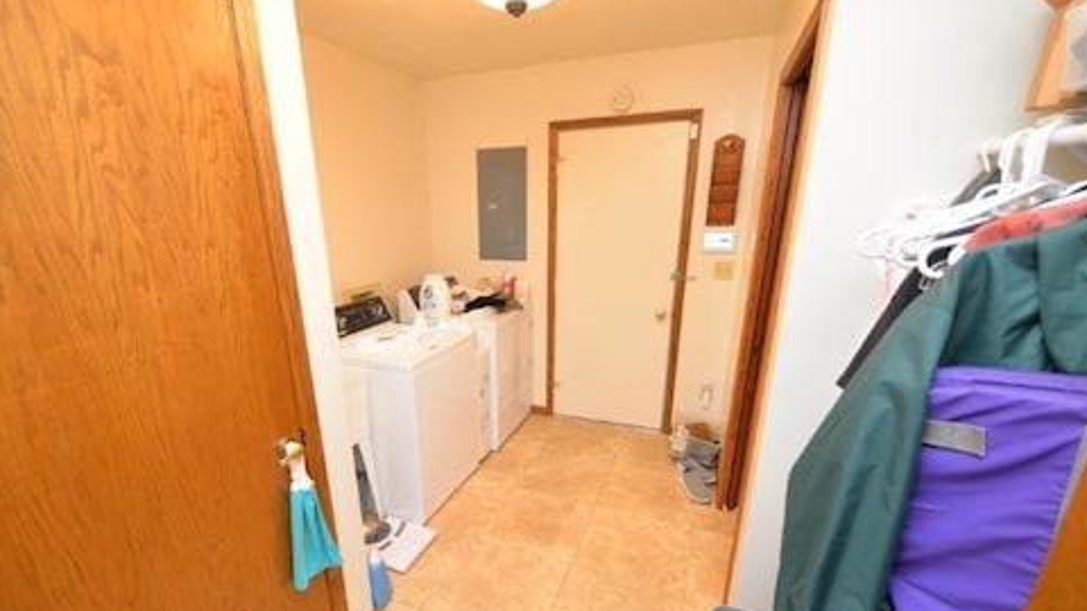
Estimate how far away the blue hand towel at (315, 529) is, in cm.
129.1
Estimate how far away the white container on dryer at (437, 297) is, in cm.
267.8
